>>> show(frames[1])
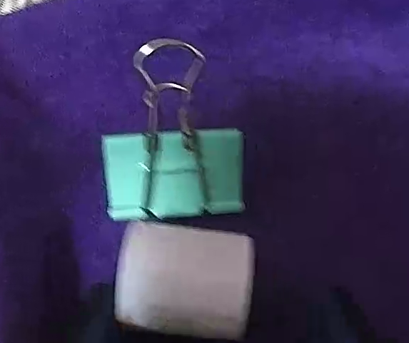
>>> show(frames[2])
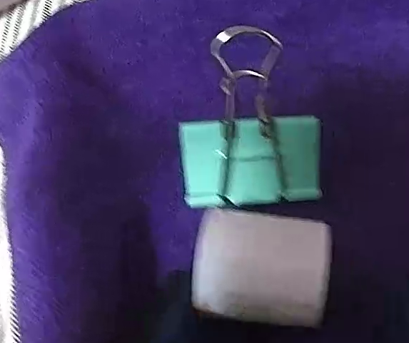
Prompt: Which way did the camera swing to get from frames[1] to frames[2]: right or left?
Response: Left.

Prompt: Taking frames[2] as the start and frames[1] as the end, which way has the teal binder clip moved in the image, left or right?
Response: Left.

